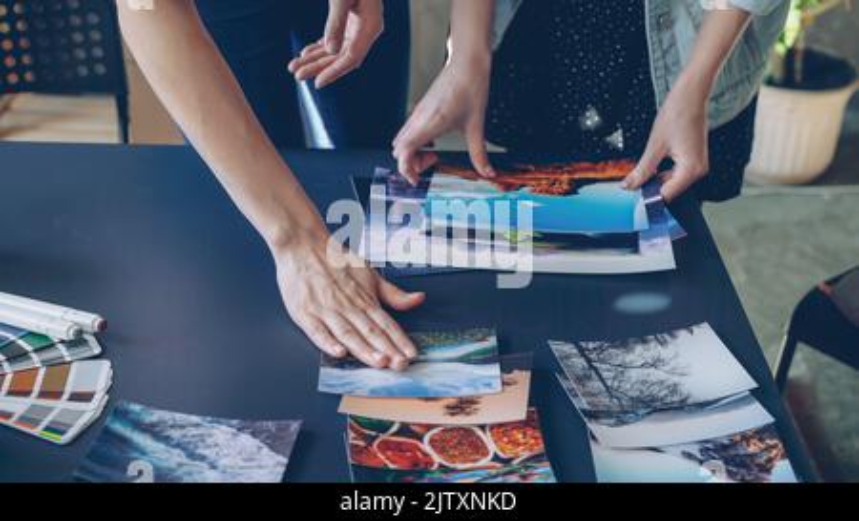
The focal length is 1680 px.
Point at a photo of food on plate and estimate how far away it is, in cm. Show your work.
Pixel: (449, 451)
Edges: (350, 449), (544, 455)
Size in pixels = sqrt((544 - 350)**2 + (455 - 449)**2) = 194 px
Real size ~ 18.8 cm
Depth = focal length * real size / size in pixels = 1680 * 18.8 / 194 = 162.8 cm
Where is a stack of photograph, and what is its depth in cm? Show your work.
Pixel: (520, 222)
Edges: (367, 214), (684, 233)
Size in pixels = sqrt((684 - 367)**2 + (233 - 214)**2) = 318 px
Real size ~ 36.7 cm
Depth = focal length * real size / size in pixels = 1680 * 36.7 / 318 = 193.9 cm
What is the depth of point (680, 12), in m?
2.094
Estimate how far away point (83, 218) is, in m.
1.965
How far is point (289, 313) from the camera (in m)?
1.798
